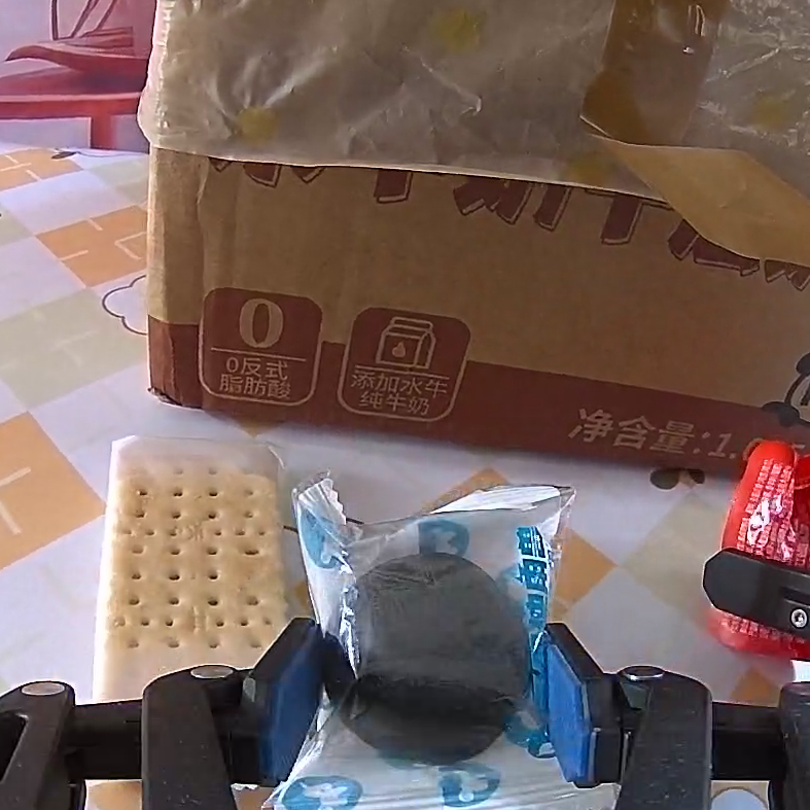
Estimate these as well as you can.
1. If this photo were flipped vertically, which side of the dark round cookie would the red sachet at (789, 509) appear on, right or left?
right
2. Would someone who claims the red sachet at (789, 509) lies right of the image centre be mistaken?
no
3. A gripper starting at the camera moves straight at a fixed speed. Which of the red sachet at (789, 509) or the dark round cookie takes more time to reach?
the red sachet
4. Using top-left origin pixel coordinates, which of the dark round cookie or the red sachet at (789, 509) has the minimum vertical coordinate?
the red sachet
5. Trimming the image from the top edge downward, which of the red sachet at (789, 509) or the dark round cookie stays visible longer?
the dark round cookie
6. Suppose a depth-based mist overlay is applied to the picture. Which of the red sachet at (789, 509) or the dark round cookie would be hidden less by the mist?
the dark round cookie
